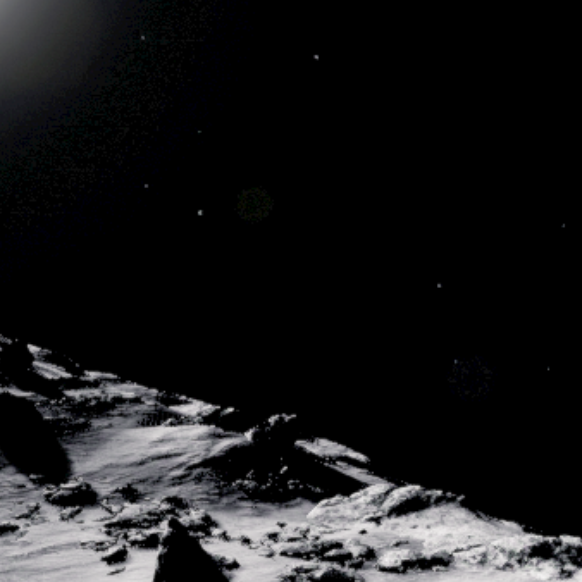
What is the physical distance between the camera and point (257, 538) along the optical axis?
2707 centimetres

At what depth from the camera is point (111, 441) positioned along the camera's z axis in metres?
45.0

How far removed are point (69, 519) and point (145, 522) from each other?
4.53 m

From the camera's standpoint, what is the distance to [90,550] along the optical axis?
1077 inches

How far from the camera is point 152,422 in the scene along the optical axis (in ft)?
166

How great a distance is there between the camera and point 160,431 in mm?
46986

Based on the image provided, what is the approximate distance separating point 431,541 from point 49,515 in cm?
2077

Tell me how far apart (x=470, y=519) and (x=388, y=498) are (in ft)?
18.2

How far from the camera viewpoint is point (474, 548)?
973 inches

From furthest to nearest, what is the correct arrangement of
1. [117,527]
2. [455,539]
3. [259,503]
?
[259,503] > [117,527] > [455,539]

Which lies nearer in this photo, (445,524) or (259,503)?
(445,524)

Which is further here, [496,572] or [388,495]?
[388,495]

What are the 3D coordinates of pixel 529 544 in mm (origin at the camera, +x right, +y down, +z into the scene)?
(10372, 11126, 22880)

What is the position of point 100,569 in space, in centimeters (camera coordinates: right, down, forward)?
(-794, 1210, 2481)

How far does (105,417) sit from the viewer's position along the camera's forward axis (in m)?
50.7

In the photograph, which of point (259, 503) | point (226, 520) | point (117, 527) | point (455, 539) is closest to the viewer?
point (455, 539)

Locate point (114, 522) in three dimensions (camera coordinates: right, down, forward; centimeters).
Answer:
(-893, 1227, 3000)

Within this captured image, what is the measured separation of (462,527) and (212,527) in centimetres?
1349

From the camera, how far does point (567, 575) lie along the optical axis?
20.4 meters

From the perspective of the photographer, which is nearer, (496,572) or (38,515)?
(496,572)

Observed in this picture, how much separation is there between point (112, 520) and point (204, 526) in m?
4.74

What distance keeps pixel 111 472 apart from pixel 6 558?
12498 millimetres

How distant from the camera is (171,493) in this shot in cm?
3575
